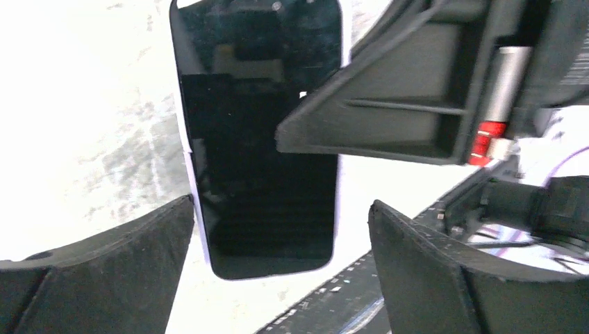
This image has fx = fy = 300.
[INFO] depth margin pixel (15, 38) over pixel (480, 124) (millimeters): 38
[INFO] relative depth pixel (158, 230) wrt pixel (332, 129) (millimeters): -28
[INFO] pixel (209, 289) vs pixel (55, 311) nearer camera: pixel (55, 311)
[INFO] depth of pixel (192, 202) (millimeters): 147
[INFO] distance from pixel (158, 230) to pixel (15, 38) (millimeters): 148
